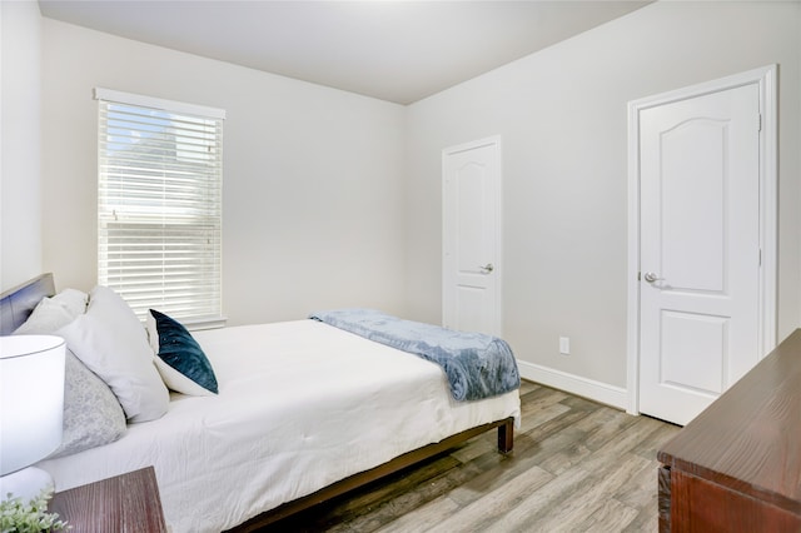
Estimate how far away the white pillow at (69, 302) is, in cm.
197.9
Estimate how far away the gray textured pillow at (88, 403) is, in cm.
121.8
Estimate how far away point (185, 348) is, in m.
1.737
